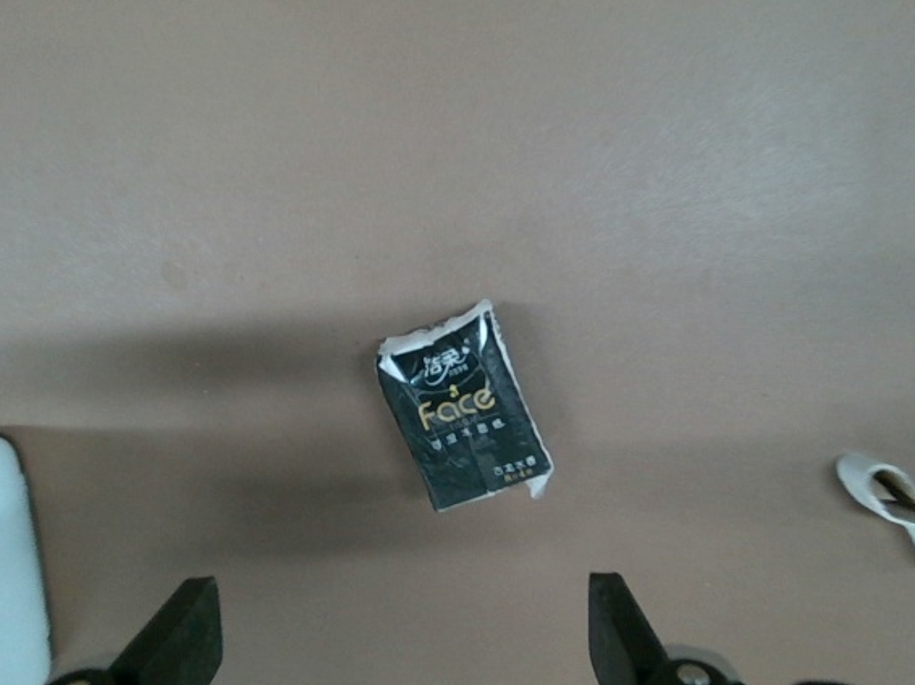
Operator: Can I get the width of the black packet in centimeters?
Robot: 4.9 cm
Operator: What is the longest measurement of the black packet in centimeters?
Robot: 7.3 cm
